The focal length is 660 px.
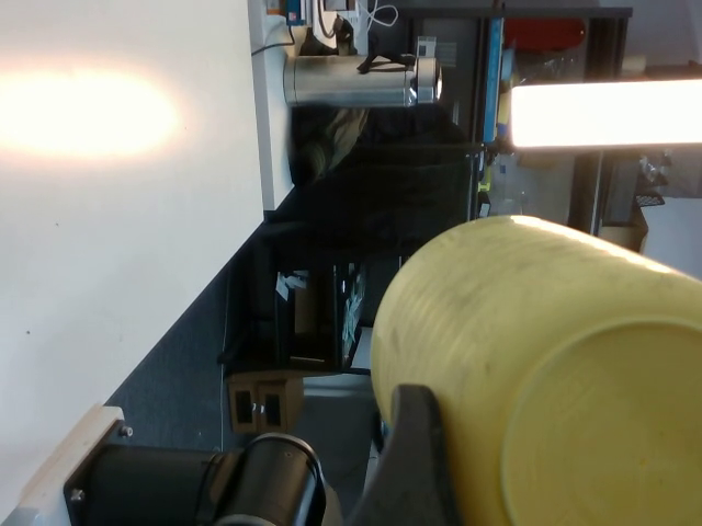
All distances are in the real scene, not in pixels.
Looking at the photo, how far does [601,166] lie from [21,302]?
2.406 meters

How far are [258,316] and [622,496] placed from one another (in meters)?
3.439

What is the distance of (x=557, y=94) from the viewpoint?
1.335m

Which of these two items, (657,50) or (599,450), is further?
(657,50)

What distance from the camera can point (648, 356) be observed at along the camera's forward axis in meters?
0.099

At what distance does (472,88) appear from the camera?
2498mm

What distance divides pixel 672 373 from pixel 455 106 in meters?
2.535

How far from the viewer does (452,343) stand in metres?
0.116

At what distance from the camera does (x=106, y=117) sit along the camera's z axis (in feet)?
1.625

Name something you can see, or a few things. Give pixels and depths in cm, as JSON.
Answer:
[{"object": "cup", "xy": [548, 373], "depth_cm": 9.8}]

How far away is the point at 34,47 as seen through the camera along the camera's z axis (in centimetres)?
40.6

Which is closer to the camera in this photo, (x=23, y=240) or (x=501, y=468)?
(x=501, y=468)

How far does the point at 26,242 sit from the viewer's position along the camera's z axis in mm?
405

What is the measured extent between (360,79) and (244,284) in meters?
2.518

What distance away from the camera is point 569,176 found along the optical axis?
2.698 meters

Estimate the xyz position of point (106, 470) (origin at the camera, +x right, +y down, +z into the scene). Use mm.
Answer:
(-157, 130, 435)

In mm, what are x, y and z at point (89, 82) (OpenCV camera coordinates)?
(-182, -133, 470)
